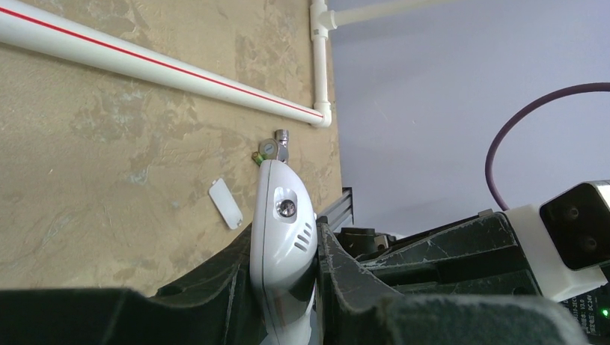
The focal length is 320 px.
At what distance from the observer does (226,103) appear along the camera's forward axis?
1.248 feet

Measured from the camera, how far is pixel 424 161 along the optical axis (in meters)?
0.759

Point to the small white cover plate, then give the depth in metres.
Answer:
(227,203), 0.373 metres

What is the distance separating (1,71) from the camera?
18.9 centimetres

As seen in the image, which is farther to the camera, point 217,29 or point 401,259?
point 217,29

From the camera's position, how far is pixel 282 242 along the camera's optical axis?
0.094 meters

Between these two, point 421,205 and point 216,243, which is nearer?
point 216,243

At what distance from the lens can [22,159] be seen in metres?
0.197

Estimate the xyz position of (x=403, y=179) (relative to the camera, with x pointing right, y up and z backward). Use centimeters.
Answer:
(24.1, -1.7, -78.6)

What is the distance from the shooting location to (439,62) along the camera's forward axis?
0.716 metres

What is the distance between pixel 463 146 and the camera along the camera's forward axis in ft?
2.368

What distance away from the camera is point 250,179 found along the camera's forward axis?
1.387ft

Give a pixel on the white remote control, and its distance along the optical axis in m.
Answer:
(281,217), 0.096 m

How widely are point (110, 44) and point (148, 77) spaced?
0.136ft

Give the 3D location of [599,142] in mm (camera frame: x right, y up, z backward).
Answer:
(589, 60, -629)

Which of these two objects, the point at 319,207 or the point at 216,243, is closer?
the point at 216,243

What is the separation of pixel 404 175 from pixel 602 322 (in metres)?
0.582

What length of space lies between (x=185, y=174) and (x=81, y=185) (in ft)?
0.327

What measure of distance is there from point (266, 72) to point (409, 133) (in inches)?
16.79
